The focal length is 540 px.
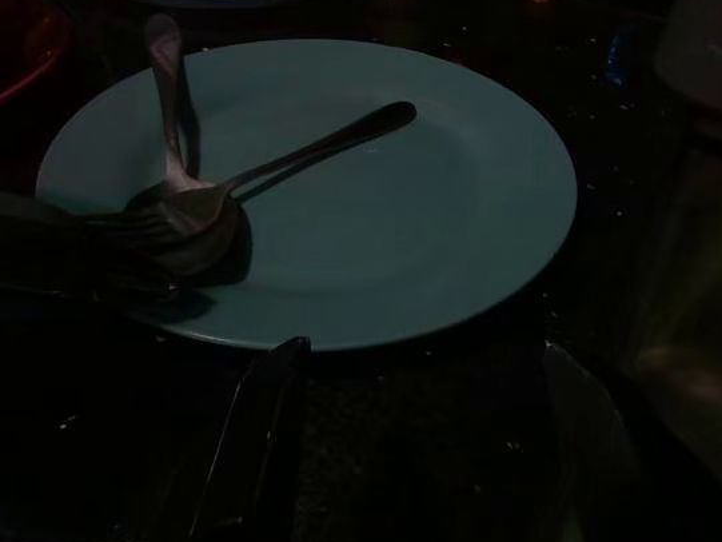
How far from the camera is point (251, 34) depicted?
1.165 feet

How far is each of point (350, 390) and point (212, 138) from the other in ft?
0.485

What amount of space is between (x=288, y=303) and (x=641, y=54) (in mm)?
318

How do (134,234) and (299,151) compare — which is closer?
(134,234)

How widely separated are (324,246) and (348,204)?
0.087 feet

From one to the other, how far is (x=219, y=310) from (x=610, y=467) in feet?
0.412

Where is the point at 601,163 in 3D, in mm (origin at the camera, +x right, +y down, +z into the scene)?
(118, -53, 259)

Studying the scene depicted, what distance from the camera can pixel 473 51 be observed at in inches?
13.46

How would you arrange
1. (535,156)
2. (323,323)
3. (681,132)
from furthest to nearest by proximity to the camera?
(681,132), (535,156), (323,323)

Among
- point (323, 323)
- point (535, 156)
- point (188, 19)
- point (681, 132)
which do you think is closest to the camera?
point (323, 323)

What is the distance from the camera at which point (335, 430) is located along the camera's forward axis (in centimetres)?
15.5

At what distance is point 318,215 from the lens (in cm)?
21.7

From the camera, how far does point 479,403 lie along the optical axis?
163mm

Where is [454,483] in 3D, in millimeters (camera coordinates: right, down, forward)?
(26, 58, 146)

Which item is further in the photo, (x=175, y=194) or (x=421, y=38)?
(x=421, y=38)

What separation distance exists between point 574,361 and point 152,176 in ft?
0.632

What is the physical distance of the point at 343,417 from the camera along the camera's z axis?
158 millimetres

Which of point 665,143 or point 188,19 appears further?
point 188,19

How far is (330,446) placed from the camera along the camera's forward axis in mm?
152

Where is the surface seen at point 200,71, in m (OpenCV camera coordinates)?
(-0.082, -0.102, 0.278)

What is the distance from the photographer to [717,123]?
30.8cm

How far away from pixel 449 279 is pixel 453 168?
7.4cm

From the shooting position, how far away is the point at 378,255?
202 millimetres
